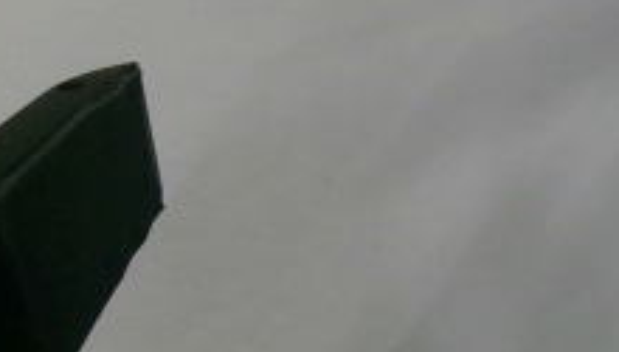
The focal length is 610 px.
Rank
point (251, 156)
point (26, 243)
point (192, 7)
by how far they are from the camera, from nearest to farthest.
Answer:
point (26, 243) < point (251, 156) < point (192, 7)

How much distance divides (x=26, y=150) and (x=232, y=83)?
15.0 centimetres

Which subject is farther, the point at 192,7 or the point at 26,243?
the point at 192,7

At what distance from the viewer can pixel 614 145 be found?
6.68 inches

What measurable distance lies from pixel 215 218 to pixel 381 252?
0.055m

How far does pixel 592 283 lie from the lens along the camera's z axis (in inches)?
6.11

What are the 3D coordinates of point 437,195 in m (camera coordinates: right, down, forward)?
(0.038, 0.006, 0.179)

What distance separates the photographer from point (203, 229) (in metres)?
0.197

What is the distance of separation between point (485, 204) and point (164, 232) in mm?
101

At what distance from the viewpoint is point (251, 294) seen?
183 mm

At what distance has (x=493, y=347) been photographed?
156 mm

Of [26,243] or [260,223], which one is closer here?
[26,243]

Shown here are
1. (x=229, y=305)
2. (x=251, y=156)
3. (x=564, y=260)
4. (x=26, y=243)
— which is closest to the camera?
(x=26, y=243)

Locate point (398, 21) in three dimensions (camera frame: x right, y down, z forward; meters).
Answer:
(0.032, -0.055, 0.213)

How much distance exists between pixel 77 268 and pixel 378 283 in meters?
0.106

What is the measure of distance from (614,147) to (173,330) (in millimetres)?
140

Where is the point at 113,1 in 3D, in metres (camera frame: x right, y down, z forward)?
(-0.080, -0.072, 0.259)

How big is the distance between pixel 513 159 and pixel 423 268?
0.043 metres

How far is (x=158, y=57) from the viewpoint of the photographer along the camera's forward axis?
237 mm

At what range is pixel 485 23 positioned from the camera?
0.202 m

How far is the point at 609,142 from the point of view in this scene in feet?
0.561

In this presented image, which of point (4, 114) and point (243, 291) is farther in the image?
point (4, 114)

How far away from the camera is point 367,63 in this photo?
208 mm
